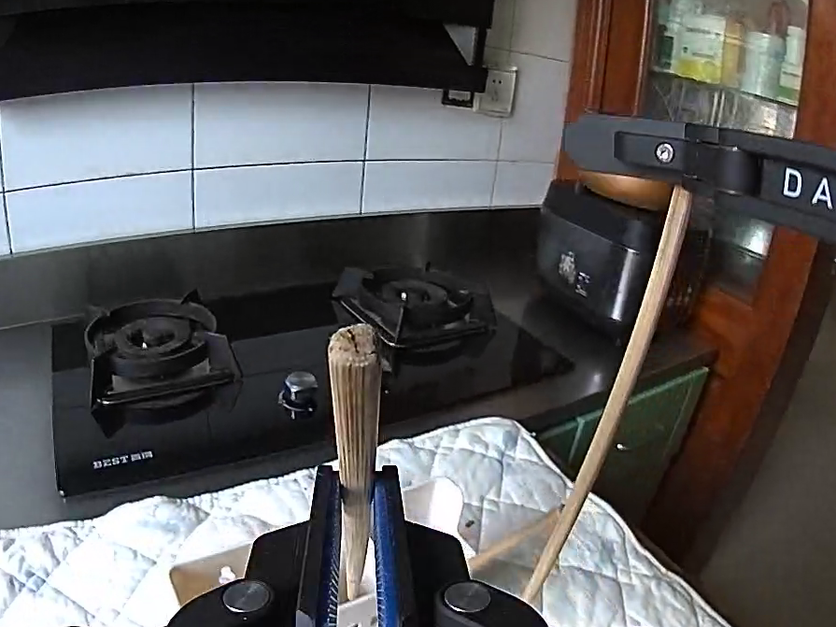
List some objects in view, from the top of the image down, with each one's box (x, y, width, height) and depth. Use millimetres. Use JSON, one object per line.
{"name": "black rice cooker", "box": [537, 181, 125, 157], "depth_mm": 931}
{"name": "black gas stove", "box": [52, 268, 520, 227], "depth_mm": 707}

